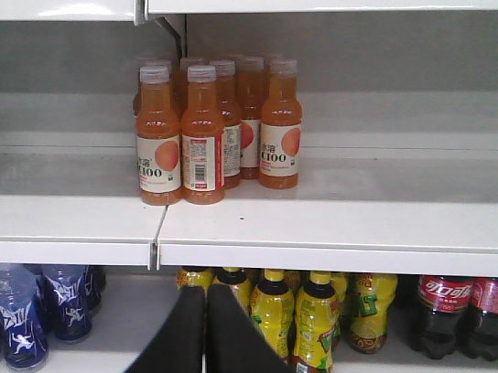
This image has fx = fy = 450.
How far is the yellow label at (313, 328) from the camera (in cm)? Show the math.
Actual size ≈ 5.4 cm
Endpoints: (297, 327), (333, 331)
Size in the image = √((333 − 297)² + (331 − 327)²) = 36 px
Distance = focal length × actual size ÷ size in the image = 450 × 5.4 ÷ 36 = 67.5 cm
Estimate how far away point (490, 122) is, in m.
0.81
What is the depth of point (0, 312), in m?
0.72
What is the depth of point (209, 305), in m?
0.10
